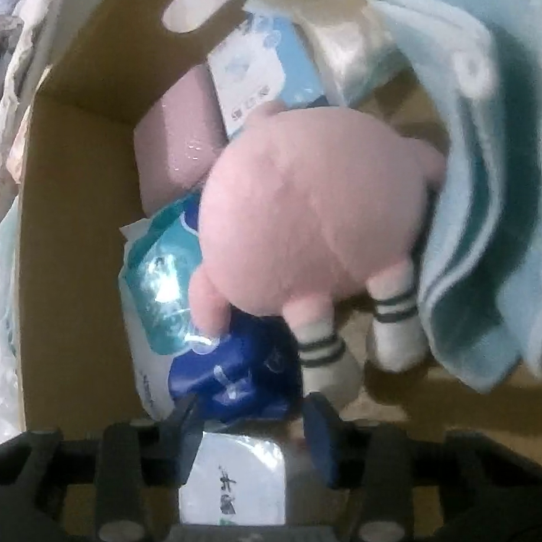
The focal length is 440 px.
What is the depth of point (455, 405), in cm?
17.3
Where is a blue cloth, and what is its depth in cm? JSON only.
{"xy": [473, 9], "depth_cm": 8.4}
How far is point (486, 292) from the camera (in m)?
0.144
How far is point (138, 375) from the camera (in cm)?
24.9
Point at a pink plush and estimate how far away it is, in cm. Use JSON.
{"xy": [311, 212], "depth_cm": 16.4}
